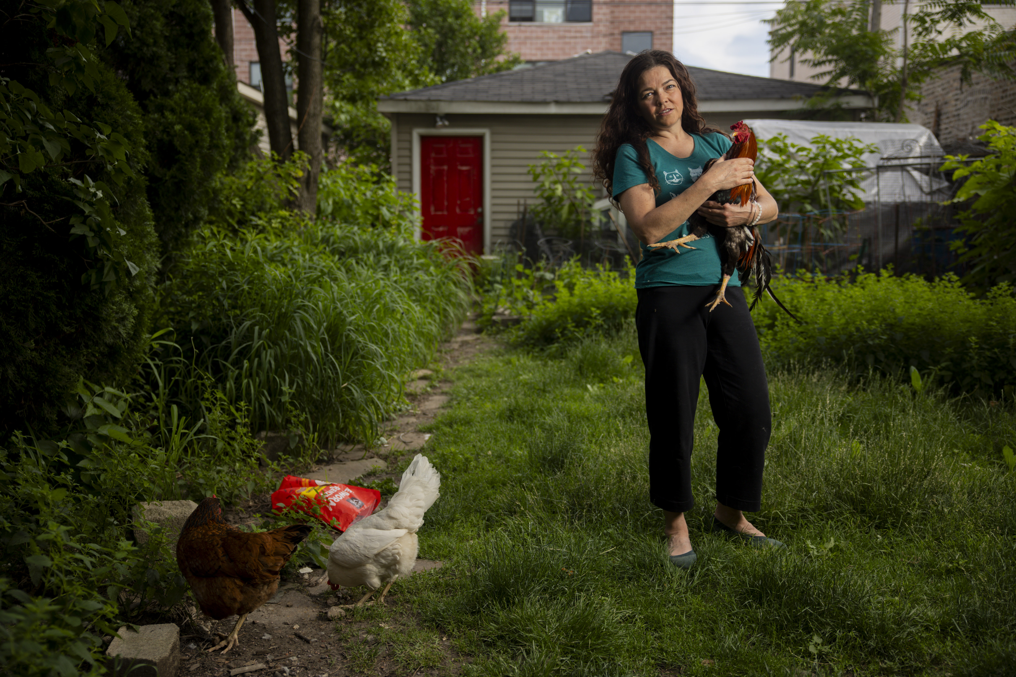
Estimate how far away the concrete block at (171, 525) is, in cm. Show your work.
Edge pixels: (140, 504), (197, 504)
True span ≈ 22.6 cm
Span in the image = 197 - 140 = 57 px
Focal length ≈ 650 px
Distance = focal length × true span / span in the image = 650 × 22.6 / 57 = 257.7 cm
